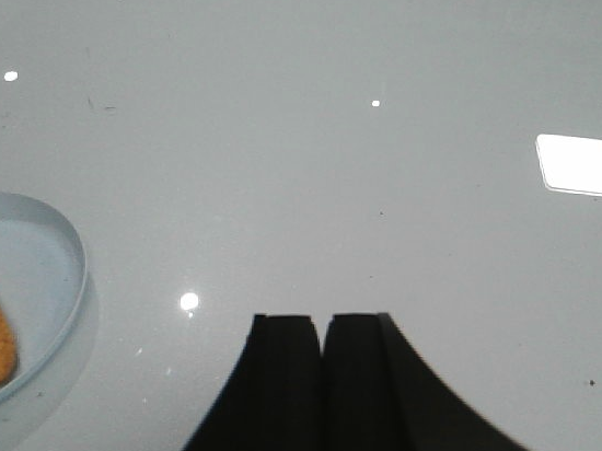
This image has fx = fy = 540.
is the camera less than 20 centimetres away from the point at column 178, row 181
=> No.
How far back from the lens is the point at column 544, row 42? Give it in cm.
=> 61.1 centimetres.
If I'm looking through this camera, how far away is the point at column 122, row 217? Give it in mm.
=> 427 millimetres.
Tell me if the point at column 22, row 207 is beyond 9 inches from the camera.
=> Yes.
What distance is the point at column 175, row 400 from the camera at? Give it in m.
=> 0.334 metres.
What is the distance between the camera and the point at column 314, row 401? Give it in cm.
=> 8.7 centimetres.
